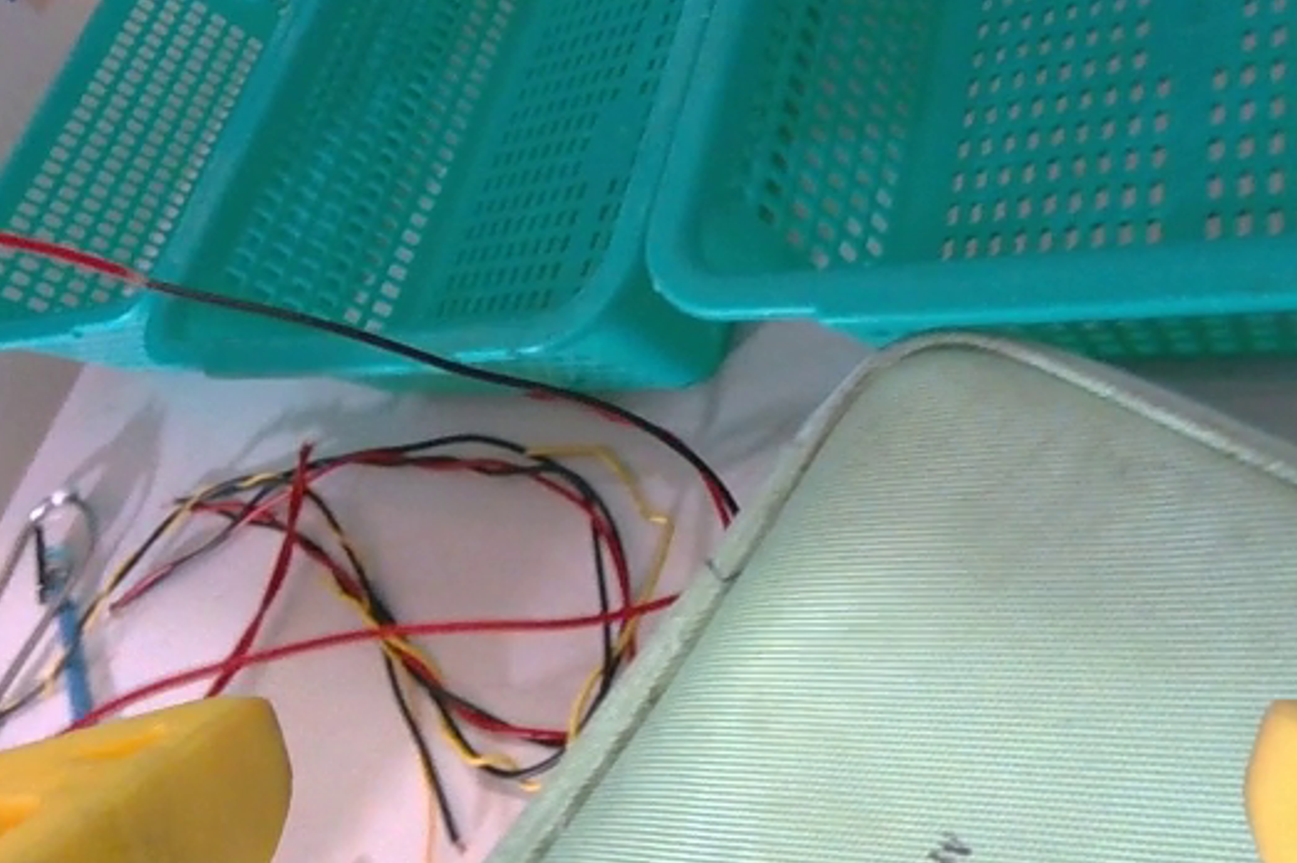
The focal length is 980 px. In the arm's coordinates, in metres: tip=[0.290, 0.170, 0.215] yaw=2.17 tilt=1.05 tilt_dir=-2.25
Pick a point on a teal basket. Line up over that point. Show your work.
Teal basket: pixel (1109, 80)
Where the gripper would land: (1046, 850)
Error right in the image ≈ 0.043 m
Error up in the image ≈ 0.263 m
Image right, in the arm's axes = (cos(yaw), sin(yaw)) = (cos(2.17), sin(2.17)) = (-0.564, 0.826)
Image up, in the arm's axes = (-sin(yaw), cos(yaw)) = (-0.826, -0.564)
Move = error right × image right + error up × image up = 0.043 × (-0.564, 0.826) + 0.263 × (-0.826, -0.564) = (-0.241, -0.113) m
New position = tip + move = (0.290, 0.170) + (-0.241, -0.113) = (0.049, 0.057) m
Distance to move = √((-0.241)² + (-0.113)²) = 0.266 m
Lined up before moving (within 0.02 m)? 0.266 ≥ 0.02, so no
